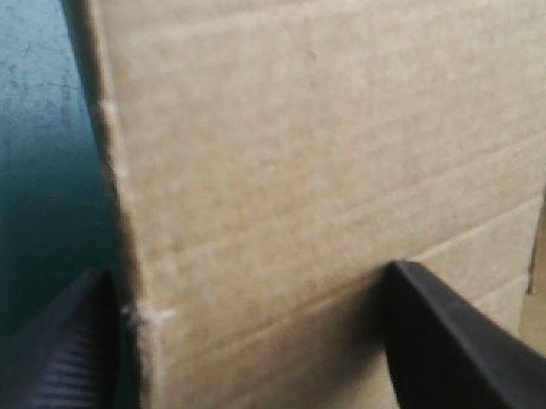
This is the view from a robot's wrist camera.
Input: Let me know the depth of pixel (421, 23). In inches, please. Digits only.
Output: 4.2
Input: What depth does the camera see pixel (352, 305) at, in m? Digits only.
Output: 0.119
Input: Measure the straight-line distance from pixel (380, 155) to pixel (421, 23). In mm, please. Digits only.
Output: 25
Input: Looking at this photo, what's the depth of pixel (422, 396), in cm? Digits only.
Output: 10.4
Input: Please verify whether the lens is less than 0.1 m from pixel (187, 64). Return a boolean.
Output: True
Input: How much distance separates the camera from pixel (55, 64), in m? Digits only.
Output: 0.310
